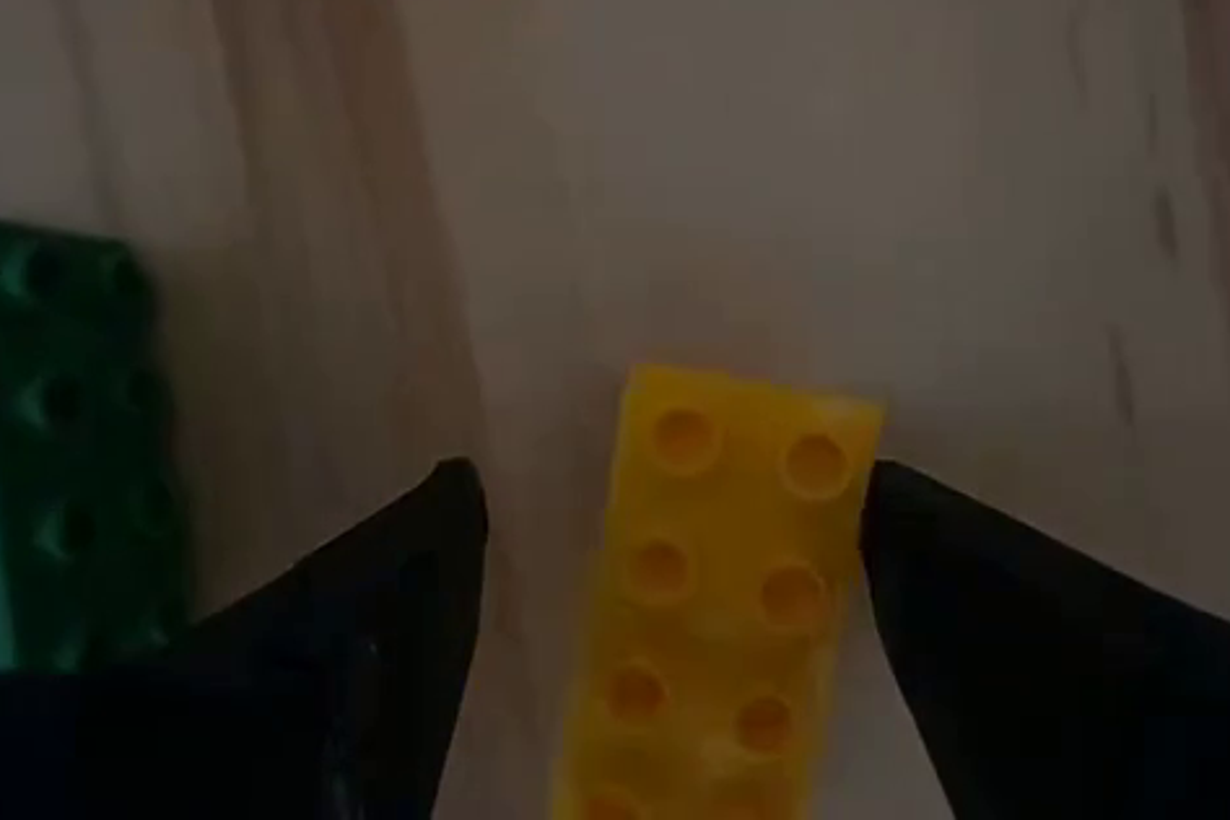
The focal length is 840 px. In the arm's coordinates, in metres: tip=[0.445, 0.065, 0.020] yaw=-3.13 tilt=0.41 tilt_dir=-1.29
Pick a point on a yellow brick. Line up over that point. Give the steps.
Yellow brick: at (722, 587)
Going straight down, the gripper lands at: (688, 506)
Error right in the image ≈ 0.004 m
Error up in the image ≈ -0.010 m
Image right, in the arm's axes = (cos(yaw), sin(yaw)) = (cos(-3.13), sin(-3.13)) = (-1.000, -0.012)
Image up, in the arm's axes = (-sin(yaw), cos(yaw)) = (0.012, -1.000)
Move = error right · image right + error up · image up = 0.004 · (-1.000, -0.012) + (-0.010) · (0.012, -1.000) = (-0.004, 0.010) m
Target = tip + move = (0.445, 0.065) + (-0.004, 0.010) = (0.441, 0.075) m
Distance to move = √((-0.004)² + 0.010²) = 0.011 m
Already lined up (within 0.02 m)? 0.011 < 0.02, so yes
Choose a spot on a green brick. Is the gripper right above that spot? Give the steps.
Green brick: at (22, 458)
Going straight down, the gripper lands at: (688, 506)
Error right in the image ≈ -0.084 m
Error up in the image ≈ 0.007 m
Image right, in the arm's axes = (cos(yaw), sin(yaw)) = (cos(-3.13), sin(-3.13)) = (-1.000, -0.012)
Image up, in the arm's axes = (-sin(yaw), cos(yaw)) = (0.012, -1.000)
Move = error right · image right + error up · image up = -0.084 · (-1.000, -0.012) + 0.007 · (0.012, -1.000) = (0.084, -0.006) m
Target = tip + move = (0.445, 0.065) + (0.084, -0.006) = (0.529, 0.059) m
Distance to move = √(0.084² + (-0.006)²) = 0.084 m
Lined up (within 0.02 m)? 0.084 ≥ 0.02, so no
